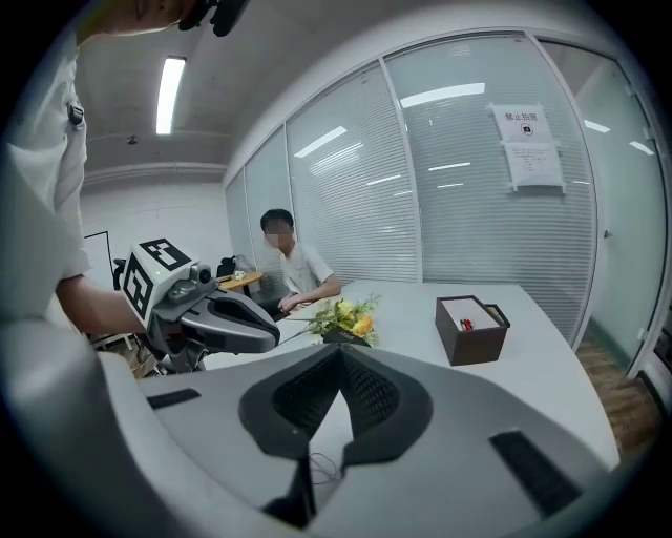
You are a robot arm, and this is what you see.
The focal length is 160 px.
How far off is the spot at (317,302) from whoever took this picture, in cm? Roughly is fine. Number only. 80
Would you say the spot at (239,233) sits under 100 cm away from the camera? no
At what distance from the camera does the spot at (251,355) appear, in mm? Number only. 413
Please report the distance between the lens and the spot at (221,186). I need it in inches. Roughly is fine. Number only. 102
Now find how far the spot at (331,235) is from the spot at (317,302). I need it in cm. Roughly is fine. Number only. 61
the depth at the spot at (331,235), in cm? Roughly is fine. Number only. 123
